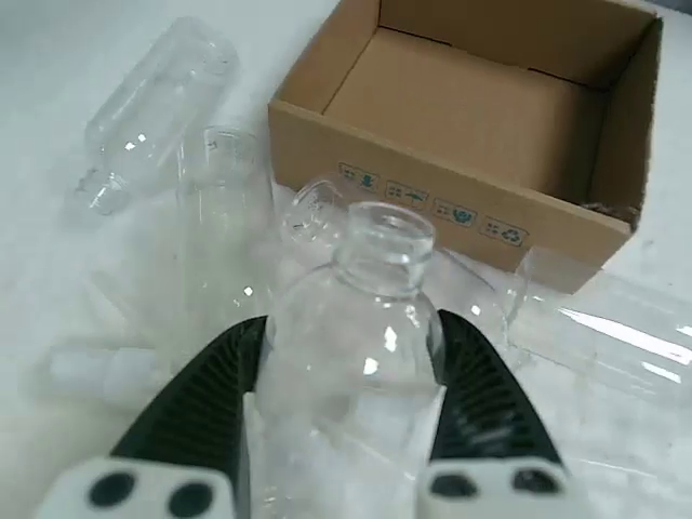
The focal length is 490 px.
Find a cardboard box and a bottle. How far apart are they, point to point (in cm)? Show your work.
Cardboard box: at (495, 118), depth ≈ 28.4 cm
Bottle: at (169, 94), depth ≈ 28.0 cm
Offset in the image plane ≈ 18.9 cm
Depth offset = 28.4 − 28.0 = 0.4 cm
Straight-line distance = √(offset in the image plane² + depth offset²) = √(18.9² + 0.4²) = 18.9 cm
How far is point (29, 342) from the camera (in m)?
0.201
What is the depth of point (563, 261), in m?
0.210
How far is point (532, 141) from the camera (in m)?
0.276
